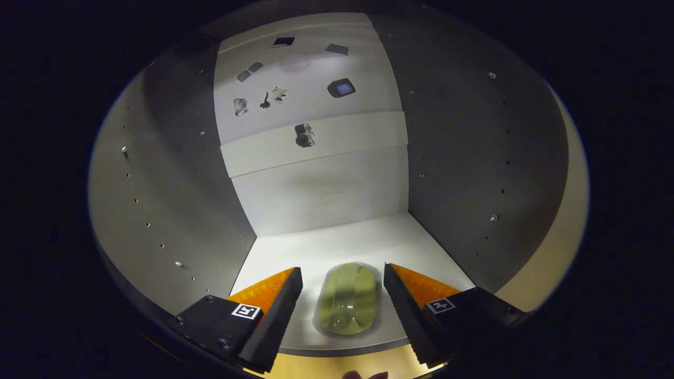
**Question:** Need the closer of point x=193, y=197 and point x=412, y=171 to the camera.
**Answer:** Point x=193, y=197.

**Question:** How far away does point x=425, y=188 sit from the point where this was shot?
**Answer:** About 10.3 inches.

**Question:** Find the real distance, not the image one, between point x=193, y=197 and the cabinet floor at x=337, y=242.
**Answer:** About 10.0 inches.

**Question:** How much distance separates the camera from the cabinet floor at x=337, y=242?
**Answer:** About 11.6 inches.

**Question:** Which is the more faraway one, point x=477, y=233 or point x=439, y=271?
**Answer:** Point x=439, y=271.

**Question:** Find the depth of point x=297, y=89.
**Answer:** About 9.0 inches.

